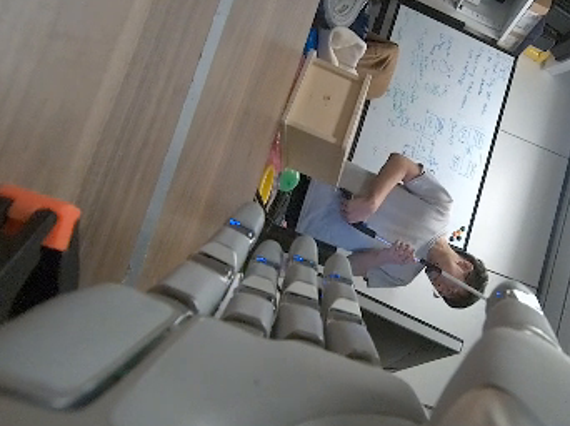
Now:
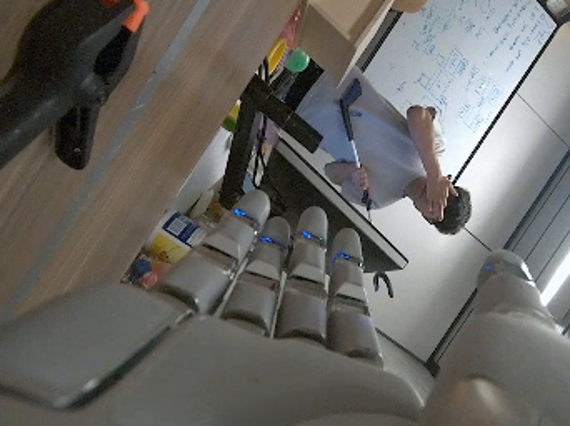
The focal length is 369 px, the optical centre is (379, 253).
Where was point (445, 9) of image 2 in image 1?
[408, 82]
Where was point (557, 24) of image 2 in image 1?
[514, 56]
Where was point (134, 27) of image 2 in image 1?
[61, 243]
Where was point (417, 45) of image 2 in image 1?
[392, 122]
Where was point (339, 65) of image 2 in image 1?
[330, 168]
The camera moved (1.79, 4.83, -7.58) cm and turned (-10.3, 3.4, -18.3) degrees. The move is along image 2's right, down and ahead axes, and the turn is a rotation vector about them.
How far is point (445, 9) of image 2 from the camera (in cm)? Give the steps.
Match in image 1: (408, 82)
Lens distortion: small, but non-square pixels can throw off triangulation
Estimated depth ≈ 202.0 cm
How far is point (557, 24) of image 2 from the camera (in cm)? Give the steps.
Match in image 1: (514, 56)
Lens distortion: small, but non-square pixels can throw off triangulation
Estimated depth ≈ 219.9 cm
